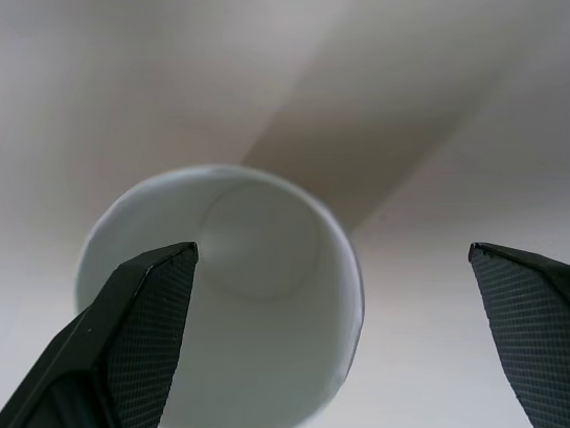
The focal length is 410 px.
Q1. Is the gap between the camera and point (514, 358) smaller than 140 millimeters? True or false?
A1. True

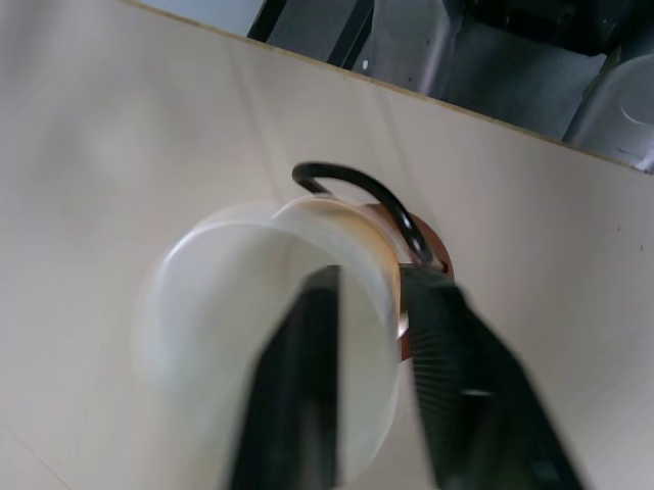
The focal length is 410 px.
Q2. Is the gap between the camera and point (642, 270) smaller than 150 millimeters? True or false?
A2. False

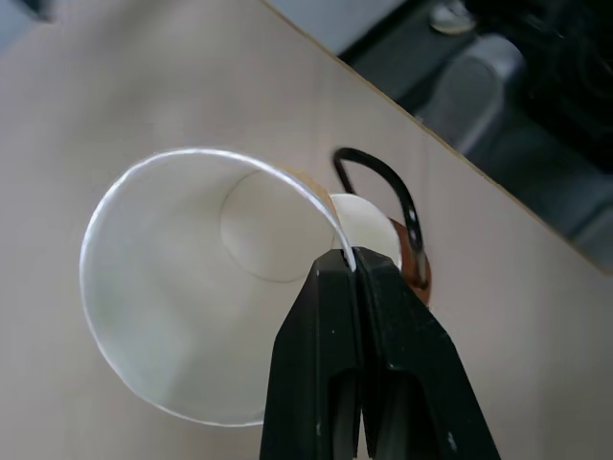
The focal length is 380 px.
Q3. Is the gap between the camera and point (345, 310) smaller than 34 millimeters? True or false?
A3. False

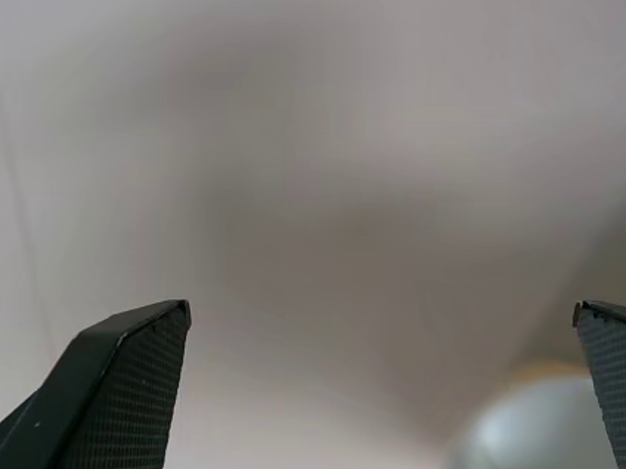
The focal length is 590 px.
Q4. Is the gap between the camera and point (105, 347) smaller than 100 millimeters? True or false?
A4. True

